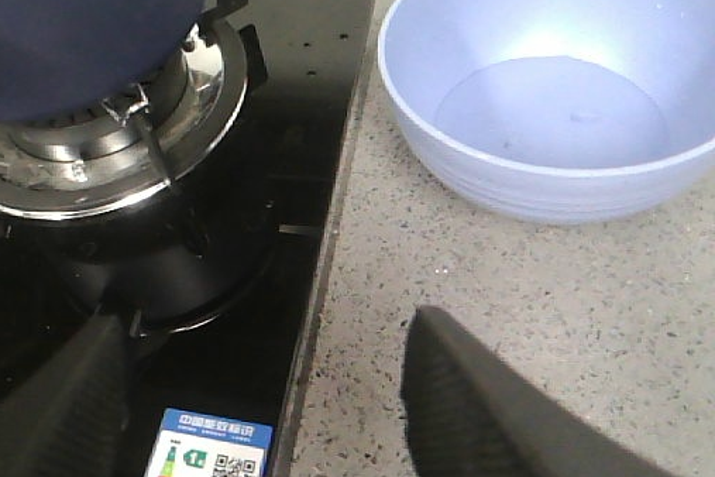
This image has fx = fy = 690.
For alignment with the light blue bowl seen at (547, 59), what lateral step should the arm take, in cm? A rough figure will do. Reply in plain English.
The lateral offset of the light blue bowl seen at (547, 59) from the gripper fingertips is 14 cm right.
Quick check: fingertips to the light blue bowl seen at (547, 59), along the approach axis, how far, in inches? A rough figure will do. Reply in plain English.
Depth-wise, along the approach, the light blue bowl seen at (547, 59) lies in front of the fingers by 10 in.
